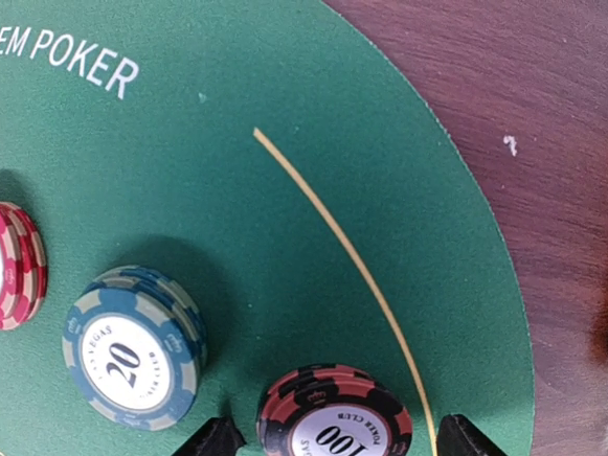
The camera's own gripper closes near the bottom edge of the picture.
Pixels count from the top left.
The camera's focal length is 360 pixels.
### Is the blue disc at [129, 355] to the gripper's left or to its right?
Left.

